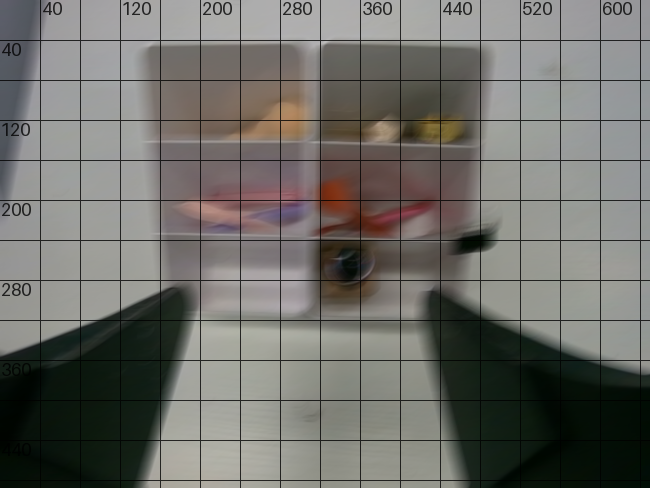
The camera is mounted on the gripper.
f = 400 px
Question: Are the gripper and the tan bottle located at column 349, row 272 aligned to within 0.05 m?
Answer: no

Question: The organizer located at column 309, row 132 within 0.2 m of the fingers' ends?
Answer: yes

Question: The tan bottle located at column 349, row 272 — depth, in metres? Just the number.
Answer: 0.231

